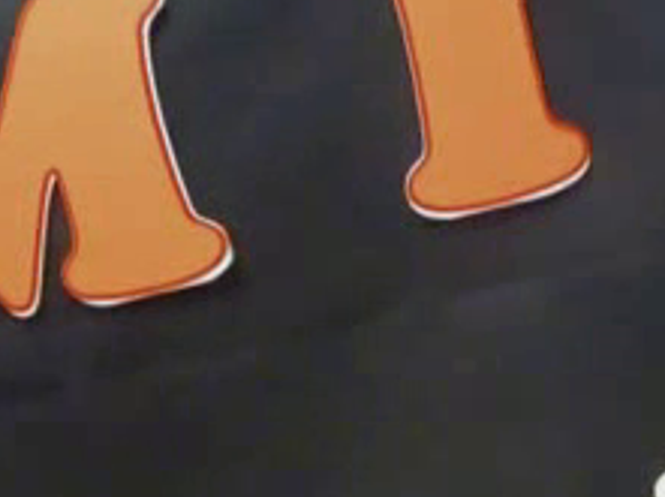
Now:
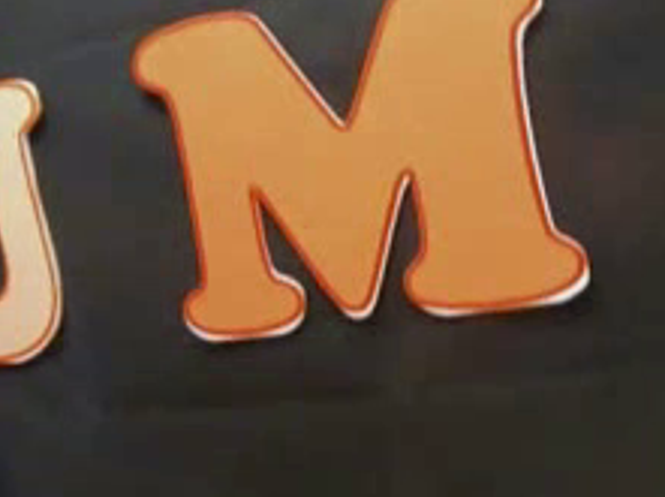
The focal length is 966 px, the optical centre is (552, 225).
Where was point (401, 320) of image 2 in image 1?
[65, 316]
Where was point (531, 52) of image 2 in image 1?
[156, 46]
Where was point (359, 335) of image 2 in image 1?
[30, 335]
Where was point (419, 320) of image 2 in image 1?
[82, 314]
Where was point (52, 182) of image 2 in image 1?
out of view
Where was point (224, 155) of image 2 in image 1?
out of view
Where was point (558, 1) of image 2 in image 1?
out of view
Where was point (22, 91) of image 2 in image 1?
out of view
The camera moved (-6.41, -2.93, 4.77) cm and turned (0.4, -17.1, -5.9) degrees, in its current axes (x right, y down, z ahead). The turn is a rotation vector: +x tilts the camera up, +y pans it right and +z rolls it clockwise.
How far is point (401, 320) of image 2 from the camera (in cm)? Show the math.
Match in image 1: (65, 316)
Lens distortion: too large to triangulate
Estimated depth ≈ 83.2 cm
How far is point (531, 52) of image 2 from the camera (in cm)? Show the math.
Match in image 1: (156, 46)
Lens distortion: too large to triangulate
Estimated depth ≈ 78.6 cm
